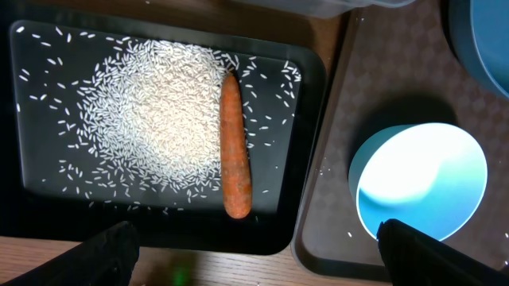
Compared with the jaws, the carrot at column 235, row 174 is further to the left in the image.
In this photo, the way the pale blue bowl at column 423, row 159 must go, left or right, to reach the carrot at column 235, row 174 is left.
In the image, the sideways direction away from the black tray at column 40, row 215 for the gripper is right.
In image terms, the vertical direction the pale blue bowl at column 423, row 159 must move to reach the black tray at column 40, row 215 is down.
